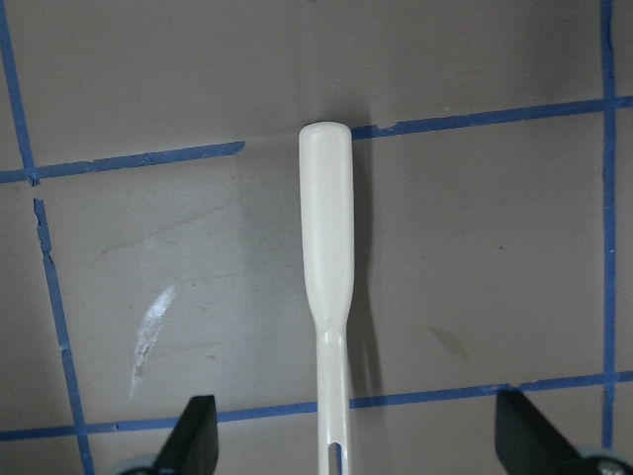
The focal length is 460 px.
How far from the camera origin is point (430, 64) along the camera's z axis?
14.77 inches

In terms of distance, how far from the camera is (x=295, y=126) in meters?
0.384

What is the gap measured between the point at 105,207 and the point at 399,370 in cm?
29.7

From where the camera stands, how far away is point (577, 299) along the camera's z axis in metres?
0.403

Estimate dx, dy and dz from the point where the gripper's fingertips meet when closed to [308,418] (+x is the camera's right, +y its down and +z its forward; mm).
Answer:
(-21, 109, 265)

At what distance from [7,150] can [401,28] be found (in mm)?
348

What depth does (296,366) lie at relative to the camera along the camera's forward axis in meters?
0.417

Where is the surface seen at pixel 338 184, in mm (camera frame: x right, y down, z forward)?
(15, -39, 341)

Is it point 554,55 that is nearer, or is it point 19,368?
point 554,55

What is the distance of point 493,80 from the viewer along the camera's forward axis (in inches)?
14.80

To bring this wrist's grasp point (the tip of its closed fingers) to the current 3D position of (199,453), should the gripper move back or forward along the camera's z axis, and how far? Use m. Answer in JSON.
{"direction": "back", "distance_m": 0.034}

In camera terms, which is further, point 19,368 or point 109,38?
point 19,368

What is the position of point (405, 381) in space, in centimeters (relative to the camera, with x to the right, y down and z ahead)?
(7.8, 13.1, 41.8)

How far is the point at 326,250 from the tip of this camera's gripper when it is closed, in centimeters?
19.0

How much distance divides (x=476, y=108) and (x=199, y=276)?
276 mm

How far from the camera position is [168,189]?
0.395 m

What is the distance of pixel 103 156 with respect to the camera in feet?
1.287

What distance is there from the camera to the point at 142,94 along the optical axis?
383 millimetres

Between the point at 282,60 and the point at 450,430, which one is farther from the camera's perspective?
the point at 450,430

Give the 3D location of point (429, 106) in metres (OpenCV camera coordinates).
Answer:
(0.092, -0.108, 0.380)

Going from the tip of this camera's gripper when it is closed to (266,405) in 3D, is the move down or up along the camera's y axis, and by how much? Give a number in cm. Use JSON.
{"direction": "down", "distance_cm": 9.7}

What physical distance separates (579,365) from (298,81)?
0.351 metres

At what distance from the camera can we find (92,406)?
16.85 inches

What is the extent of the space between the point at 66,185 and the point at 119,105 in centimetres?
8.4

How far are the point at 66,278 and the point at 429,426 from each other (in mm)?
355
